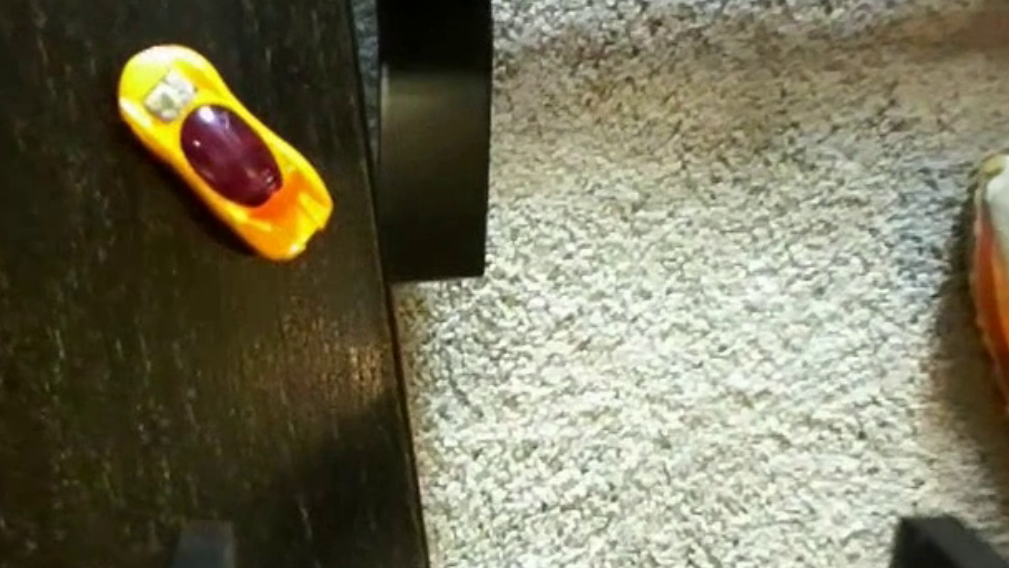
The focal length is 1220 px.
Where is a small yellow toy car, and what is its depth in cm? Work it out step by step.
Location: (256, 183)
Endpoints: (131, 58), (310, 237)
Span in the image = sqrt((310 - 131)^2 + (237 - 58)^2) = 253 px
True span ≈ 7.5 cm
Depth = focal length * true span / span in the image = 1220 * 7.5 / 253 = 36.2 cm
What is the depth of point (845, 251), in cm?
96.6
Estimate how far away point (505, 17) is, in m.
0.85
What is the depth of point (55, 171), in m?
0.37
